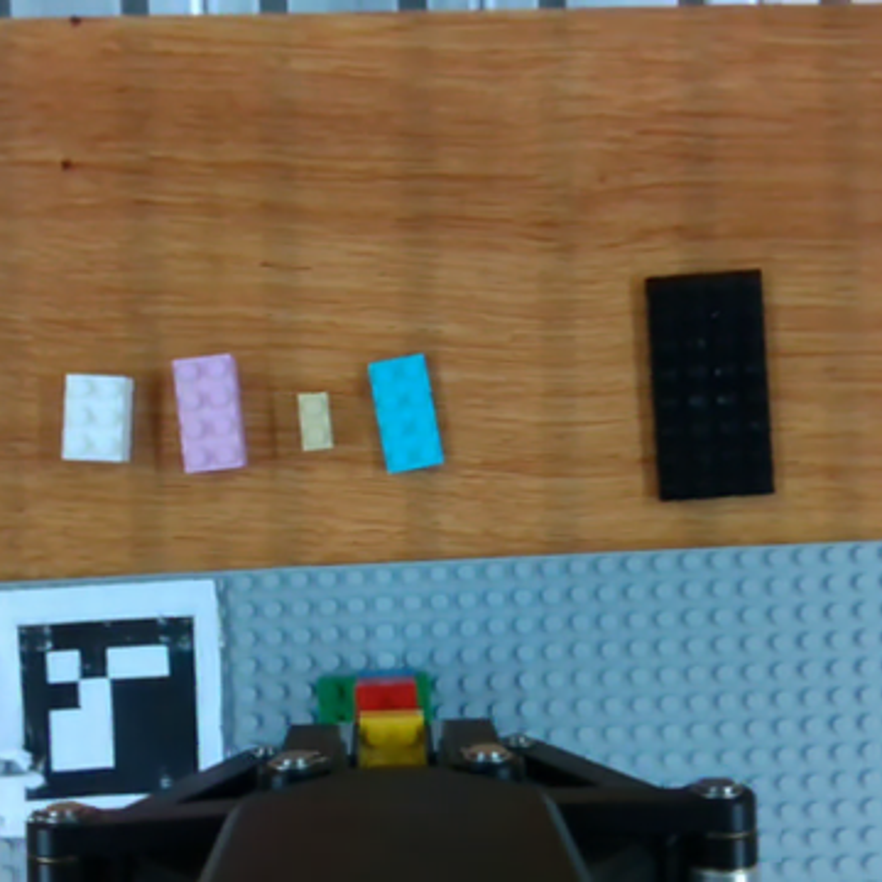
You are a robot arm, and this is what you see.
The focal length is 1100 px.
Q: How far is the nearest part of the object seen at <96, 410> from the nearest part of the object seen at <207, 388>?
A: 1.3 centimetres
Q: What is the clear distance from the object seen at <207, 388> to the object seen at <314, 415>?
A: 1.5 centimetres
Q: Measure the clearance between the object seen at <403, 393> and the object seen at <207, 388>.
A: 3.6 centimetres
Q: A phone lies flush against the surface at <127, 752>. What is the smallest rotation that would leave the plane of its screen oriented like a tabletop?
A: 1 deg
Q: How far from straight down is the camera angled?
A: 2 deg
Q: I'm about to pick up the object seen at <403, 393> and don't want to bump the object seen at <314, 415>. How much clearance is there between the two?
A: 1.2 centimetres
